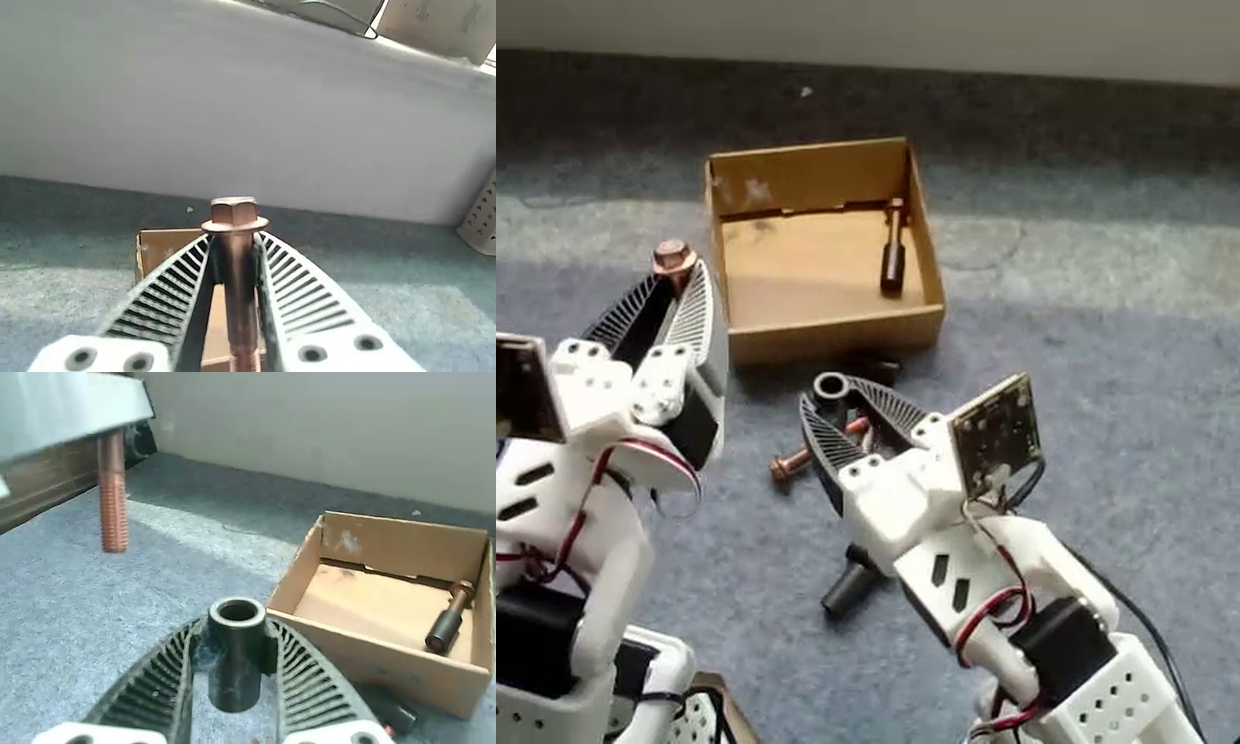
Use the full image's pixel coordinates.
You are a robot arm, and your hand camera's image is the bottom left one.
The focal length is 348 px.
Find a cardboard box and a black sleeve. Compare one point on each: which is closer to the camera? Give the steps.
Cardboard box: pixel (372, 646), depth ≈ 23.7 cm
Black sleeve: pixel (235, 652), depth ≈ 10.8 cm
Compare the depths: 10.8 < 23.7
Answer: black sleeve
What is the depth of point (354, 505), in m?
0.476
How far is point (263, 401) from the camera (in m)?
0.534
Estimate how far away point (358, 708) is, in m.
0.083
